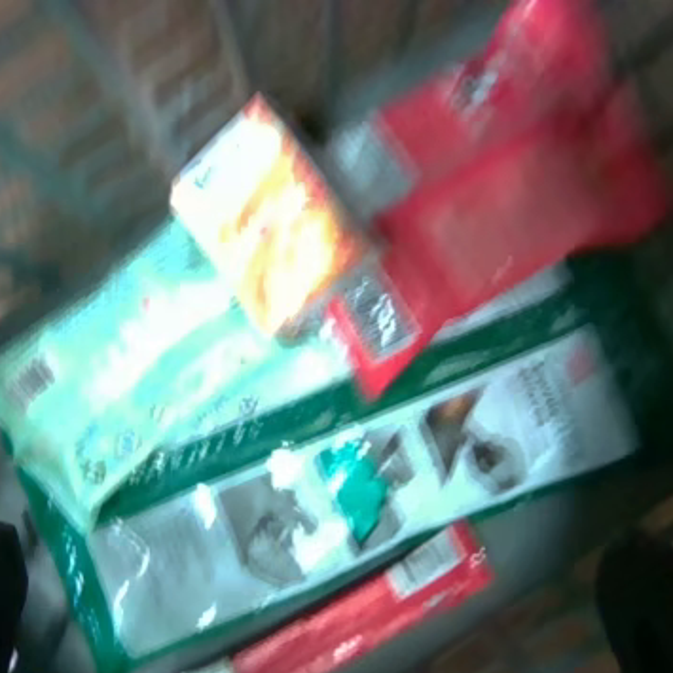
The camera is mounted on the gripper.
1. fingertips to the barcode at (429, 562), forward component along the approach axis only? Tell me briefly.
About 13.5 centimeters along the axis.
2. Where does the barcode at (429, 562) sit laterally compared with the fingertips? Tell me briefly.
For the barcode at (429, 562): 5.6 centimeters right.
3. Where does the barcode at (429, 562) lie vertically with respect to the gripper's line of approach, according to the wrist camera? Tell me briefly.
Estimate: 13.9 centimeters down.
